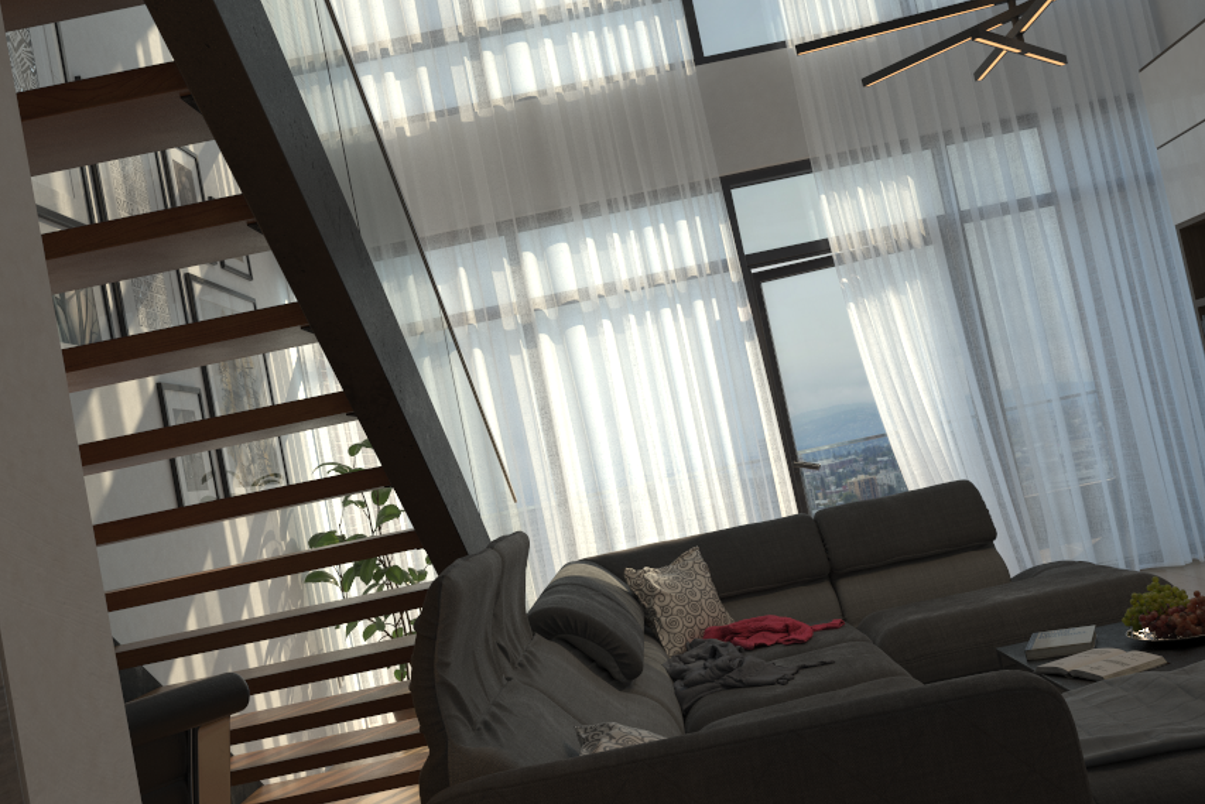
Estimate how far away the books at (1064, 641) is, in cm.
354.6
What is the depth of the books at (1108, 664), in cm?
322.1
